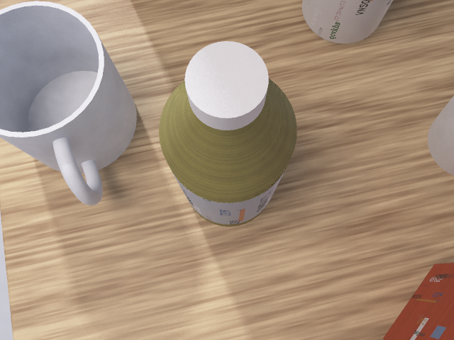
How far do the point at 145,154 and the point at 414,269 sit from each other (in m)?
0.22

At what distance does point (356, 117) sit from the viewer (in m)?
0.34

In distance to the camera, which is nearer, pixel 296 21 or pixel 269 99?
pixel 269 99

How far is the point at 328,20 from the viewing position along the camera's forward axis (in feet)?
1.07

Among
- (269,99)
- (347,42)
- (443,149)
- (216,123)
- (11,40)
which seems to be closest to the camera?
(216,123)

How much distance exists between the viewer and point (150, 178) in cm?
32.8

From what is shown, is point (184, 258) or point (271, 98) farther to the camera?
point (184, 258)

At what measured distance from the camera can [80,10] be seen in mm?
363

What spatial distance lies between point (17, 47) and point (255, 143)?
204mm

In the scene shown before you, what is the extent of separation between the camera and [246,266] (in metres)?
0.31

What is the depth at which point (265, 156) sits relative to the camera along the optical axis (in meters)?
0.19

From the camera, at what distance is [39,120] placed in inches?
13.21

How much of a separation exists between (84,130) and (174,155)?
94mm

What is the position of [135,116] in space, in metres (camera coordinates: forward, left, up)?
(0.336, 0.071, 0.042)

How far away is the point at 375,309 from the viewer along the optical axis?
303 millimetres

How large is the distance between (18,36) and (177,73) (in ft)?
0.39

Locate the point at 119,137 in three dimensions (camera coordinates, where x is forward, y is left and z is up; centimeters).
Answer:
(31.0, 7.7, 2.4)
